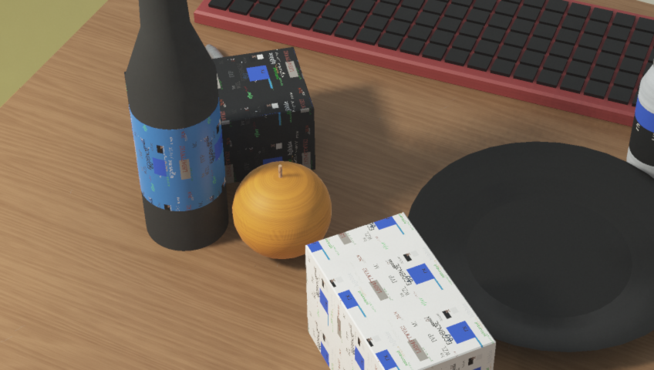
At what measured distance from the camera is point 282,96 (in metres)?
1.027

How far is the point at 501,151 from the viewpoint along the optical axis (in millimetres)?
1044

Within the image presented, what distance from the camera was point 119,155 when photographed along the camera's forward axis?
1.075m

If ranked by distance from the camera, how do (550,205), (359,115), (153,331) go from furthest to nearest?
(359,115) → (550,205) → (153,331)

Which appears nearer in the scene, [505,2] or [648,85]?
[648,85]

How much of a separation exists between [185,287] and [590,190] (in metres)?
0.303

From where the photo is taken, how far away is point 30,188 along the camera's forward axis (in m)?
1.049

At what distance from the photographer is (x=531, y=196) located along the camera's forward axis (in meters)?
1.031

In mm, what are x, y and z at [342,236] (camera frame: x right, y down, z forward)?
(10, 32, 892)

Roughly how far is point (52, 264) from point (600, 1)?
1.725ft

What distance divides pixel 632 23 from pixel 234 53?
0.329 meters

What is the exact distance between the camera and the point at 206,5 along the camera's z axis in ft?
3.903

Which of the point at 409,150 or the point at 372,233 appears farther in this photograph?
the point at 409,150

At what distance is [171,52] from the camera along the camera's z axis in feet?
2.928

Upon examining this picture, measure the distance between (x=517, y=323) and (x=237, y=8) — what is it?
0.399m

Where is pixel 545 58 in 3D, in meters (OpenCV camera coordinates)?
(0.176, -0.101, 1.132)

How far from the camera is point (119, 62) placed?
1.157 m
